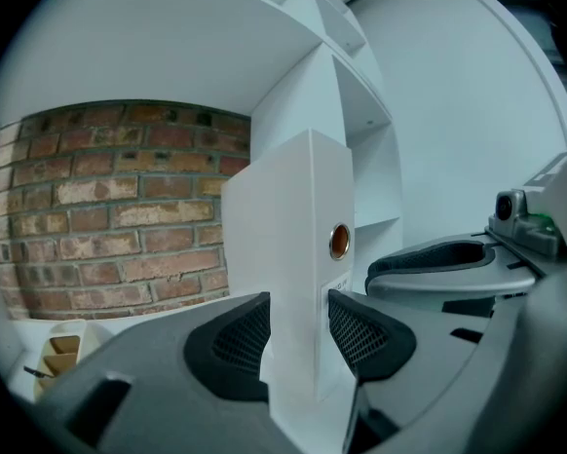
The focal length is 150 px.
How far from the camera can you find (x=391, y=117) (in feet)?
0.86

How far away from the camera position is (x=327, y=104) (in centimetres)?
13.2

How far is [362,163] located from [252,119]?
1.011ft

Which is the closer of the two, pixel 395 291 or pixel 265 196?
pixel 395 291

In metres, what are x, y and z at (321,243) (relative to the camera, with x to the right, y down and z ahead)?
(0.025, 0.011, 0.097)

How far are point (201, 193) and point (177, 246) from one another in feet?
0.44

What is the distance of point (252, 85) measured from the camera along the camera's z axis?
0.670 ft

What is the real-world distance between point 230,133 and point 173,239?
298 mm

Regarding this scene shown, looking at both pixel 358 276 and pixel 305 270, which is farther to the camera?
pixel 358 276

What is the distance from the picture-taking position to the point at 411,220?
318 millimetres

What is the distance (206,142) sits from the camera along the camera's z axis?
313mm

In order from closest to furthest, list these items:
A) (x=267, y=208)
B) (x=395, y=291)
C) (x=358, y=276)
(x=395, y=291)
(x=267, y=208)
(x=358, y=276)

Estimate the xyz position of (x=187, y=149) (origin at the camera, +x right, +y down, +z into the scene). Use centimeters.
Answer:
(-22.9, -17.9, 29.1)

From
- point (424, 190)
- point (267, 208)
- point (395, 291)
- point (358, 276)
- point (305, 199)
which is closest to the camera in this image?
point (395, 291)

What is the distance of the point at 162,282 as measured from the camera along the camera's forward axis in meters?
0.28

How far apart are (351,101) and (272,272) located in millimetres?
339

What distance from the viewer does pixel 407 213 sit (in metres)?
0.32

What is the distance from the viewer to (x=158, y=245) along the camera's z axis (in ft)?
0.91

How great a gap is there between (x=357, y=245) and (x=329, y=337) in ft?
1.13

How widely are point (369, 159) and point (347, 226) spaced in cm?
34.6

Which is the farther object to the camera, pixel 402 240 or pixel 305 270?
pixel 402 240

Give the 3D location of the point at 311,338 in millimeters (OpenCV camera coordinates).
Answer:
(21, 91, 102)

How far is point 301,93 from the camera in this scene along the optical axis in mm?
161
